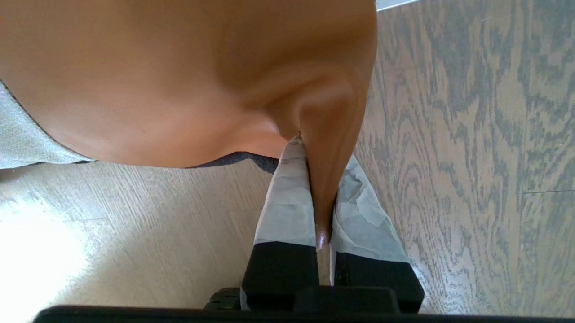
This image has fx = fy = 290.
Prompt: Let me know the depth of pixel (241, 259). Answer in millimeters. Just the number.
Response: 473

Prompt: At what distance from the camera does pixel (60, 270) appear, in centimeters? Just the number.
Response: 64.1

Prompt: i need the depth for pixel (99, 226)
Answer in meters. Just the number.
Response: 0.531

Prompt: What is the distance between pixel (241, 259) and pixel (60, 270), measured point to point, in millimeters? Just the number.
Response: 472

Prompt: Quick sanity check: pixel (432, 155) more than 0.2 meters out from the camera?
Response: Yep

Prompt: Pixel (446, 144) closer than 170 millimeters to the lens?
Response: Nope

